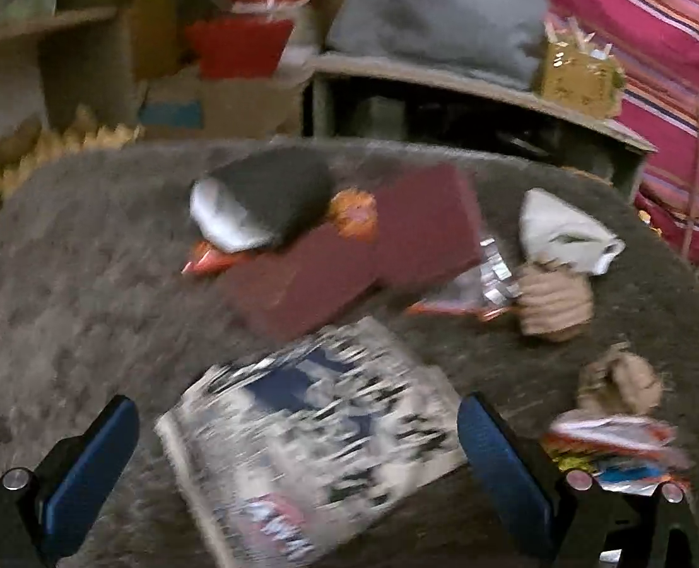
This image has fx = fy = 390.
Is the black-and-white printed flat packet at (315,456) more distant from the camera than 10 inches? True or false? false
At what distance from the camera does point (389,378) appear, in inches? about 6.2 inches
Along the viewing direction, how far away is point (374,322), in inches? about 8.3 inches
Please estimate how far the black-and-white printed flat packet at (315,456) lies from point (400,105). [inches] about 32.5 inches
